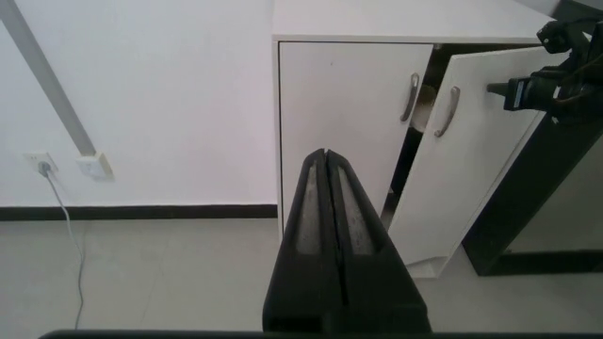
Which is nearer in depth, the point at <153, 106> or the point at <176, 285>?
The point at <153, 106>, by the look of it.
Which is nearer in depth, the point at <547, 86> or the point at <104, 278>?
The point at <547, 86>, by the look of it.
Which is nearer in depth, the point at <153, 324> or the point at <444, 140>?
The point at <444, 140>, by the look of it.
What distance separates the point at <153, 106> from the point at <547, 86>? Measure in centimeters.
Roughly 94.3 cm.
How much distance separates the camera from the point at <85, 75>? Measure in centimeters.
85.6 cm from the camera.
